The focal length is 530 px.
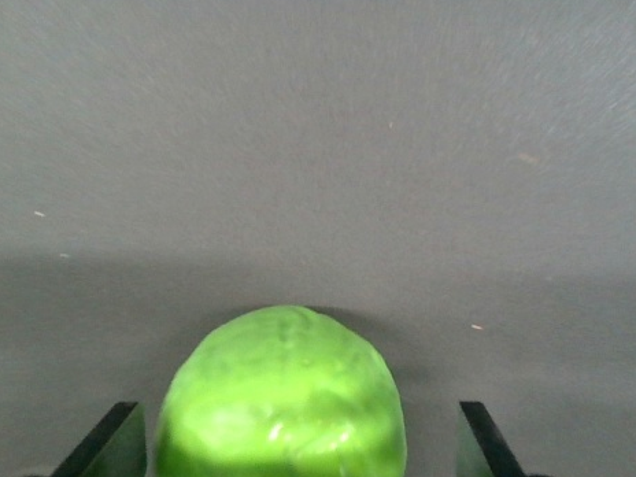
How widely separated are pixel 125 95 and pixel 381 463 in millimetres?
148

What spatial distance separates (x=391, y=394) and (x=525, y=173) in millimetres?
95

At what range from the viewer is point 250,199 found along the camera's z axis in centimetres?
19.2

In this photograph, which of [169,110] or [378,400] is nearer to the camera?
[378,400]

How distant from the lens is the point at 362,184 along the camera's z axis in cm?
19.1

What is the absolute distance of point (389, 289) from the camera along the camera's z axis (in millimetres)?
195

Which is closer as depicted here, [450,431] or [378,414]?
[378,414]

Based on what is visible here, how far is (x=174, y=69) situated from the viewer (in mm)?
187

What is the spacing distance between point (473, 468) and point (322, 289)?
3.33 inches

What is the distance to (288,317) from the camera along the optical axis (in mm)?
160

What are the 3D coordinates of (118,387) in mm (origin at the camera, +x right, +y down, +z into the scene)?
(-75, 56, 199)

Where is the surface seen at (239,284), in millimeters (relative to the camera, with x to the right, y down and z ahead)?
(-29, 17, 195)

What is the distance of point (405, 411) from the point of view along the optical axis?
0.655 feet

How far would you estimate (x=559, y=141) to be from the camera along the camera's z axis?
0.620 feet

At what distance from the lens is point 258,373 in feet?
0.460

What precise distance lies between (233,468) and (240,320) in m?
0.045

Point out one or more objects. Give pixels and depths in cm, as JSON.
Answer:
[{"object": "apple", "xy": [281, 433], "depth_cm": 13.2}]

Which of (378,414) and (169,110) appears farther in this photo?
(169,110)
